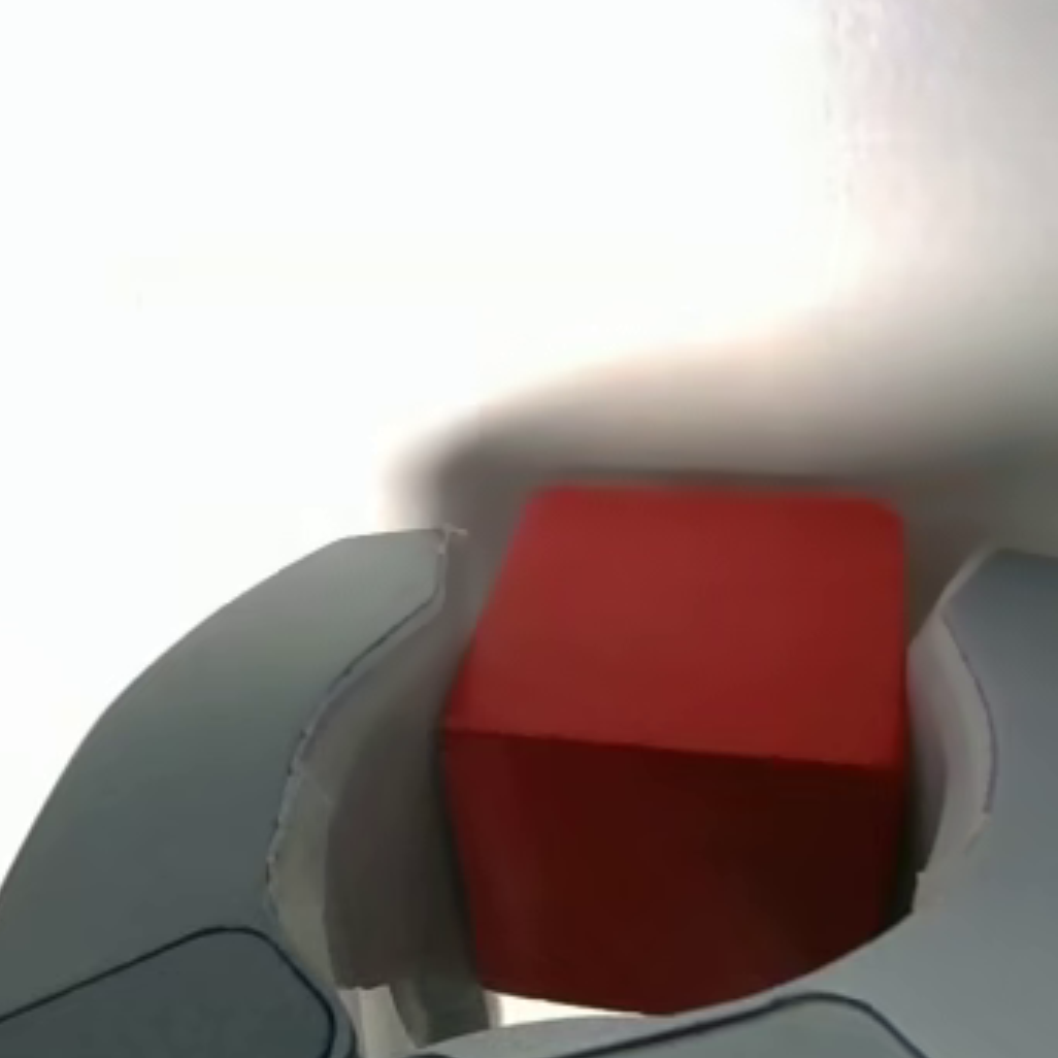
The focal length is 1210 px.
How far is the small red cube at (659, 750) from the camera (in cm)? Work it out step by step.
Real size ≈ 3.9 cm
Opposite edges: (440, 750), (907, 750)
Size in pixels = 907 - 440 = 467 px
Distance = focal length * real size / size in pixels = 1210 * 3.9 / 467 = 10.1 cm
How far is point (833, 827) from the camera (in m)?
0.099
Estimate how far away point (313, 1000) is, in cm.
7.1
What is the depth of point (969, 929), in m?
0.067
